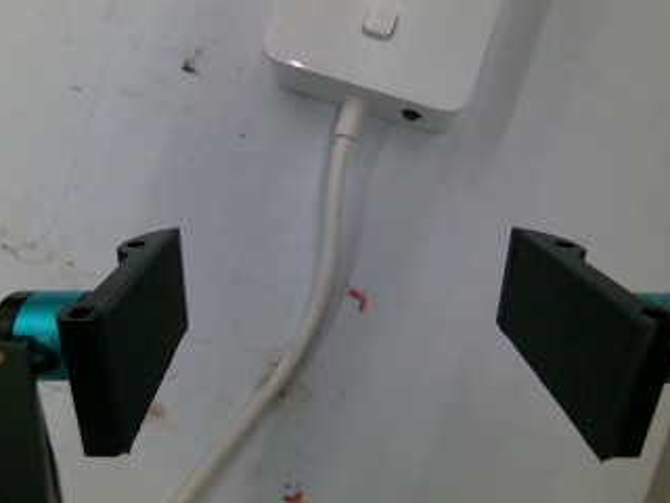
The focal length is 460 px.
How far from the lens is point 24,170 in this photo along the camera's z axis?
0.706 ft

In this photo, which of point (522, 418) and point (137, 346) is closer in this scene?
point (137, 346)

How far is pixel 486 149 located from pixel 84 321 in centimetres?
18.7

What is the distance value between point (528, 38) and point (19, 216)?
0.257m

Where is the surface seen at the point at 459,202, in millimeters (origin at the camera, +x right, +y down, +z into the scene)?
(56, -22, 210)

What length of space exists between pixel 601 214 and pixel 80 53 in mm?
257

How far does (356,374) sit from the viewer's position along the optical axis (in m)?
0.210

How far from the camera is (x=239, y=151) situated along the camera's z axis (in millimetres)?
213

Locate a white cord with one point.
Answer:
(321,304)

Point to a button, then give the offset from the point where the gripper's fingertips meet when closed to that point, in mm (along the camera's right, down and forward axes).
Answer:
(382, 24), offset (17, -98, 68)

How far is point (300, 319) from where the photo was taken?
0.211 metres

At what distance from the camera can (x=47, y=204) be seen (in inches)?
8.46

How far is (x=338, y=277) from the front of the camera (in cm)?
21.1

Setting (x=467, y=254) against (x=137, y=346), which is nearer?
(x=137, y=346)

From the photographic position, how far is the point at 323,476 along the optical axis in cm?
21.0

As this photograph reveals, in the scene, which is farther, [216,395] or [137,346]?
[216,395]

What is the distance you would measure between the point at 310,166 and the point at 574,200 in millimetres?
119

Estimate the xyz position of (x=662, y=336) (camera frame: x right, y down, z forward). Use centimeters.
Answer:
(4.9, 1.3, 7.1)

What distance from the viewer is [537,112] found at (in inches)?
8.27
